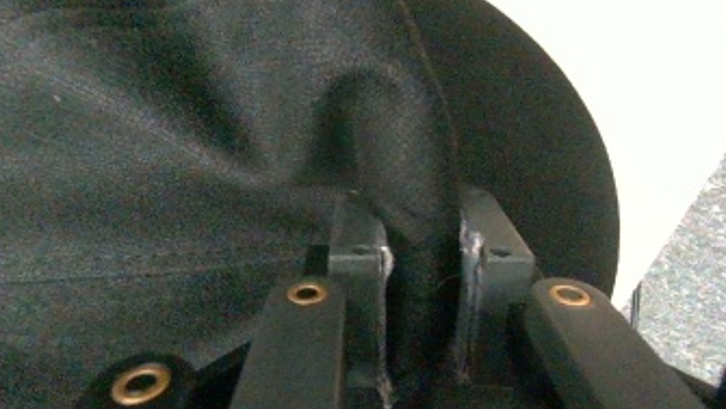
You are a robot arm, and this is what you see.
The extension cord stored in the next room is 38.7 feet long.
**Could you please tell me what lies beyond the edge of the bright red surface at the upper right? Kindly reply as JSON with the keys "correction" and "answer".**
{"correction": "The surface at the upper right is white, not bright red.", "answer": "A speckled grey surface lies beyond its edge."}

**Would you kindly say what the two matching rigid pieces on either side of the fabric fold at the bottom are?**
They are the jaws of a gripper.

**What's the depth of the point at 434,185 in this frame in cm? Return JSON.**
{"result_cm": 9.1}

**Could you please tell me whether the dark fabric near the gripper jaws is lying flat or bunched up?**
The fabric is bunched up into a fold near the jaws.

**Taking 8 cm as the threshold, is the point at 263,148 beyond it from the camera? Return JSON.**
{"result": true}

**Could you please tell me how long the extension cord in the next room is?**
The extension cord is 38.7 feet long.

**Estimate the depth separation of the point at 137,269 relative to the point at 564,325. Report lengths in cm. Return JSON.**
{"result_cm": 6.4}

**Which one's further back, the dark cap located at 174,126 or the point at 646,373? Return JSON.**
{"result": "dark cap located at 174,126"}

